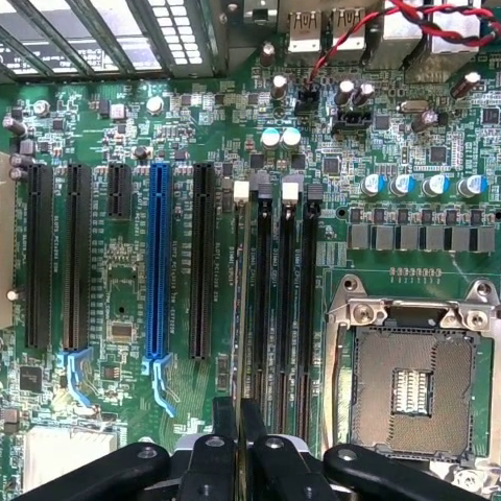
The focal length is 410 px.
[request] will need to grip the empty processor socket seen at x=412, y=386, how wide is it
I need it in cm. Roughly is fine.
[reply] 5cm
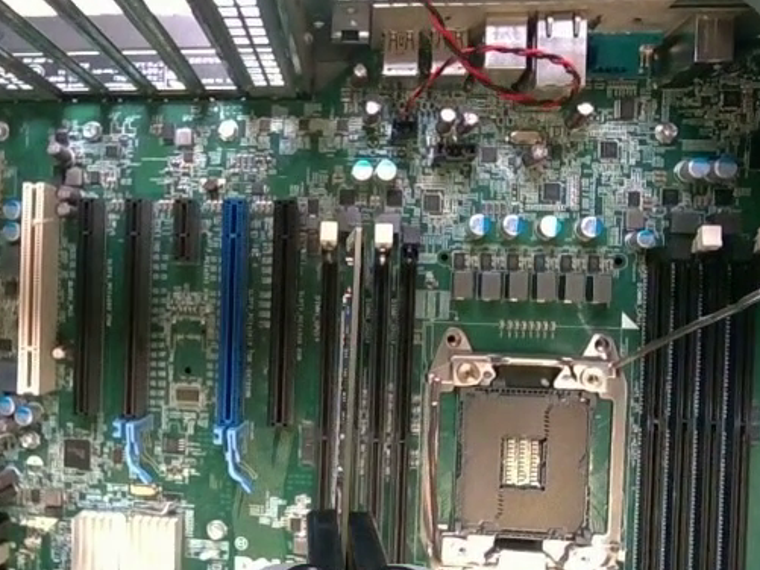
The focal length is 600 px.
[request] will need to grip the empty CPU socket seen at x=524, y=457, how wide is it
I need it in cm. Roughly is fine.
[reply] 5cm
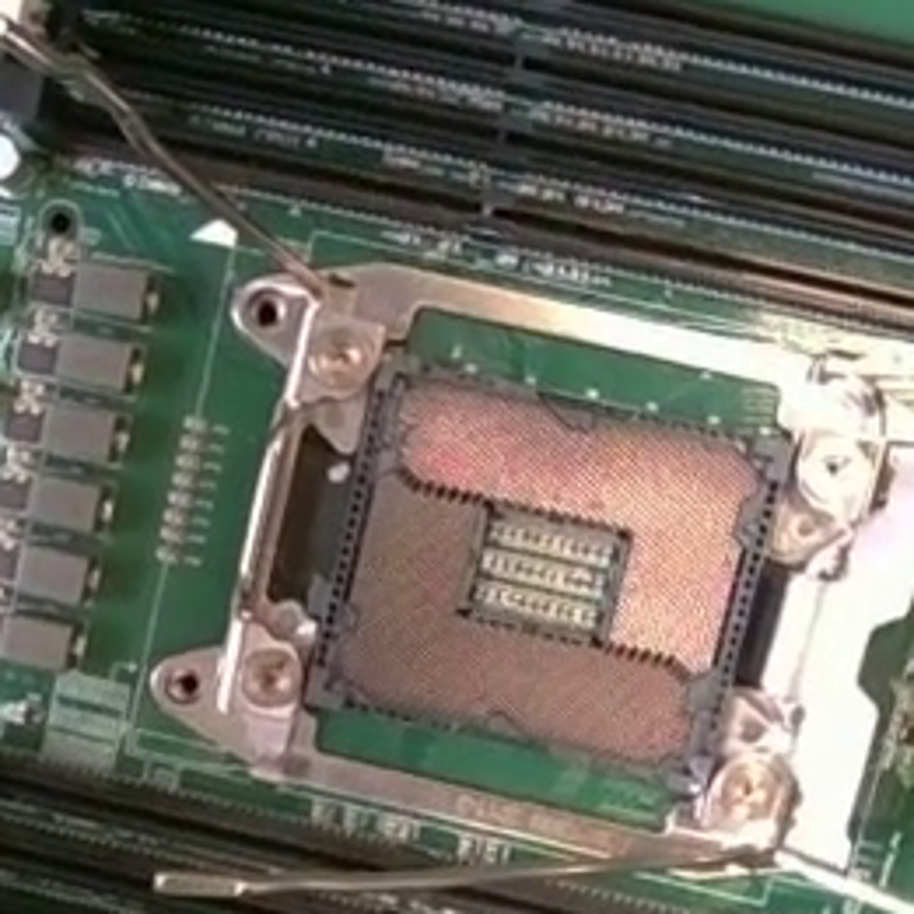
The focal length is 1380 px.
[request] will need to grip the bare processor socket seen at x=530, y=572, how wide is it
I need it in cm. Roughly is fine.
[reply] 6cm
